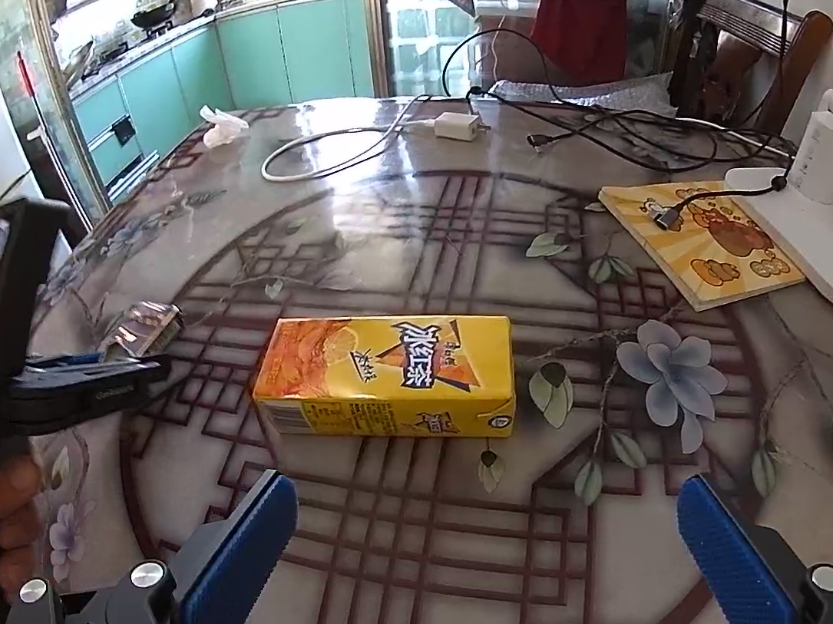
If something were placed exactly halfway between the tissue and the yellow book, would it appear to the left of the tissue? no
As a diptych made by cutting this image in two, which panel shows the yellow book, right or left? right
